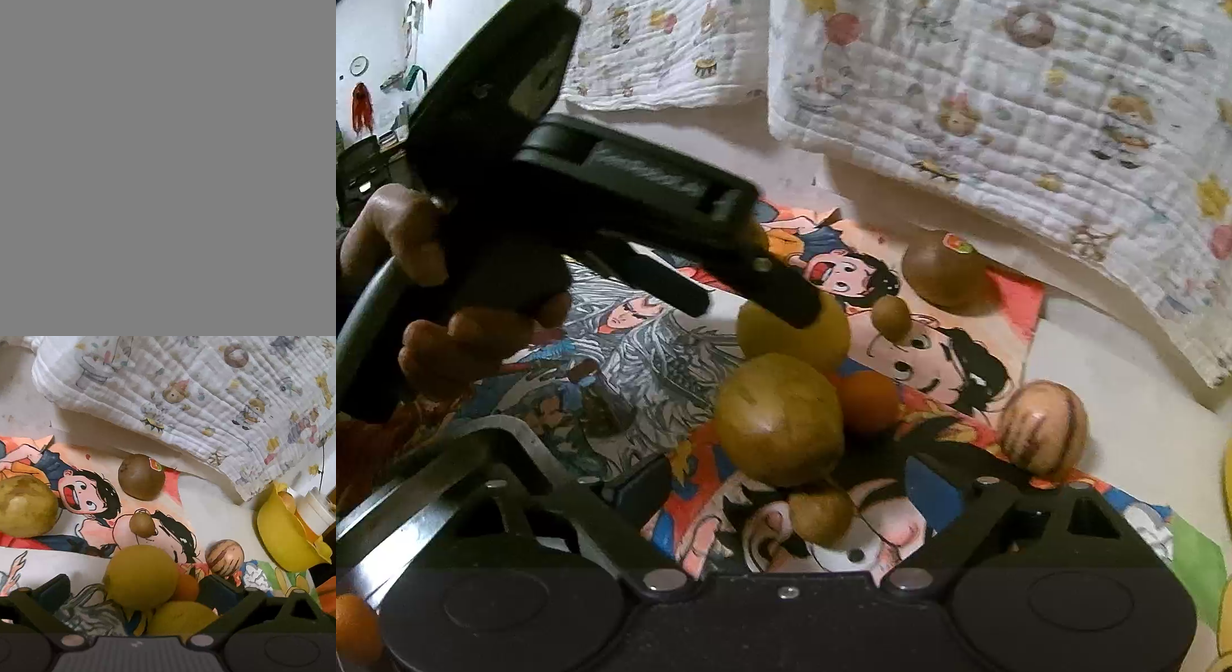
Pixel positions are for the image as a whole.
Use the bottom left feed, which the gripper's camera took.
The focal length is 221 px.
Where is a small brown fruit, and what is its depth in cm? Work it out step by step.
Location: (143, 524)
Opposite edges: (137, 512), (146, 538)
Size in the image = √((146 − 137)² + (538 − 512)²) = 28 px
Physical size ≈ 3.1 cm
Depth = focal length × physical size ÷ size in the image = 221 × 3.1 ÷ 28 = 24.5 cm
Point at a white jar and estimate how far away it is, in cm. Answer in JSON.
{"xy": [316, 508], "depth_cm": 30.7}
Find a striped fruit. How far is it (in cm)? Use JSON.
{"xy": [224, 556], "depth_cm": 25.2}
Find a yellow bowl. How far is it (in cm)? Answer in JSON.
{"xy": [284, 537], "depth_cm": 33.8}
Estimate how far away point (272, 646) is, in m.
0.05
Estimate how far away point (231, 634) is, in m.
0.06
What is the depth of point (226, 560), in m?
0.25
